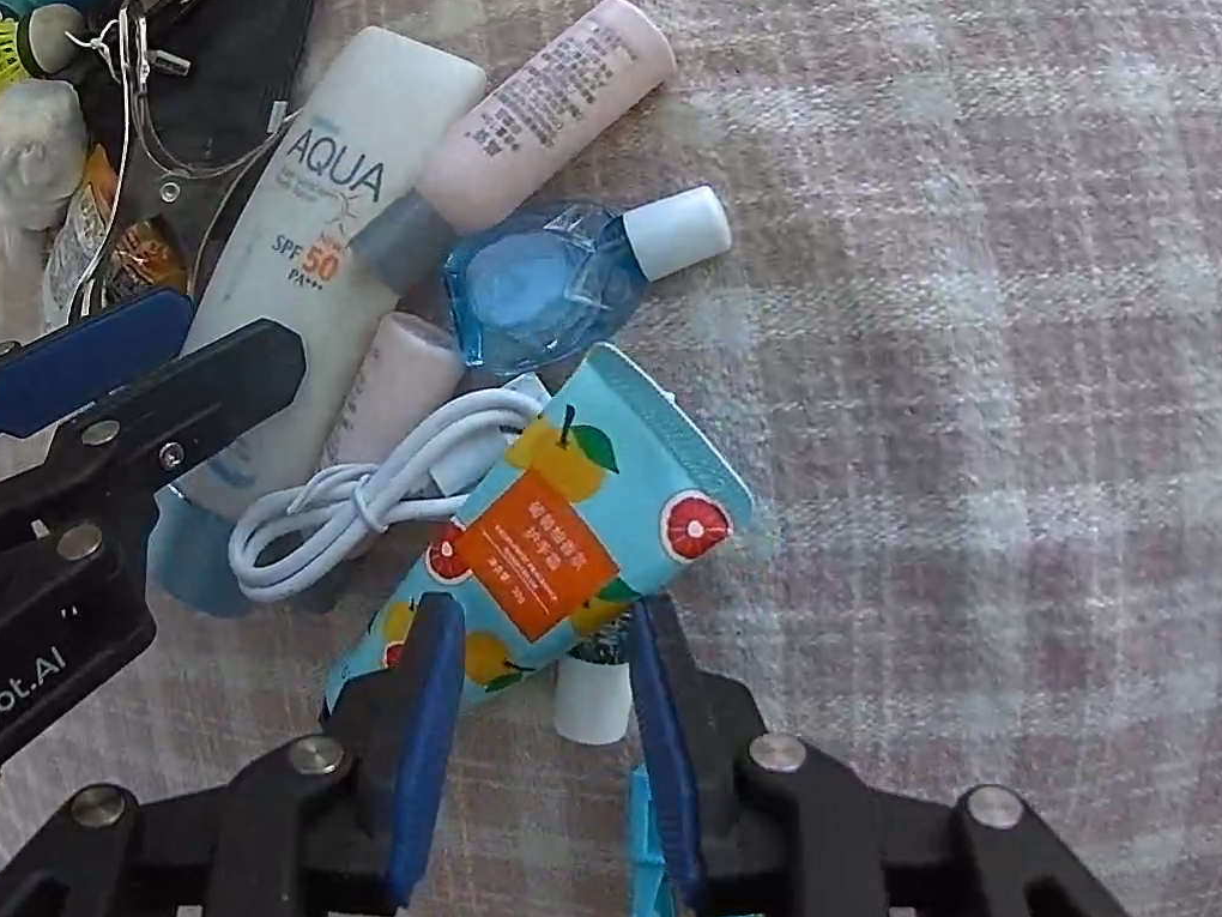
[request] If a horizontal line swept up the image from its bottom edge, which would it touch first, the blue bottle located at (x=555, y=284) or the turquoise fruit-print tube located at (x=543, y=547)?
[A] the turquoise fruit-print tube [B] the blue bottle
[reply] A
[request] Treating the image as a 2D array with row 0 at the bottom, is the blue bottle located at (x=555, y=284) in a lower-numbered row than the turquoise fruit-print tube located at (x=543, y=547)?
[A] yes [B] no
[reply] B
